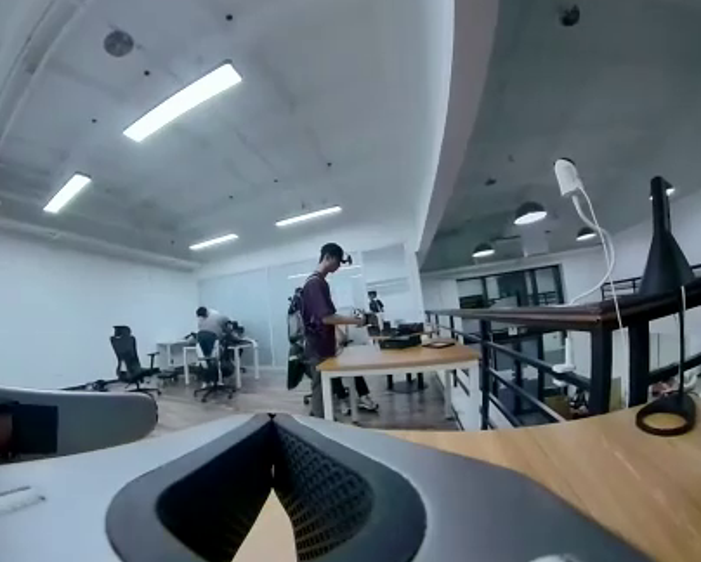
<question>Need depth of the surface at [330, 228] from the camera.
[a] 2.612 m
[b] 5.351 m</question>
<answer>b</answer>
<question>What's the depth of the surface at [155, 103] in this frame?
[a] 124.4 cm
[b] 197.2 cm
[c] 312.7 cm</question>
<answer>b</answer>
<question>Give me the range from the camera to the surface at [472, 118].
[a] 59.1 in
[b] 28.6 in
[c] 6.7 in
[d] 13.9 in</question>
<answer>a</answer>
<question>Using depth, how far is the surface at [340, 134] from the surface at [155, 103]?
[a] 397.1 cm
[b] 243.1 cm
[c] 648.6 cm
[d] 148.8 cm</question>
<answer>b</answer>
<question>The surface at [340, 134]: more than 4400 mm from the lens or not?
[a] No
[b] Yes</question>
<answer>a</answer>
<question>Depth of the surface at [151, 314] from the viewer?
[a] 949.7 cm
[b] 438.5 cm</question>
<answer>b</answer>
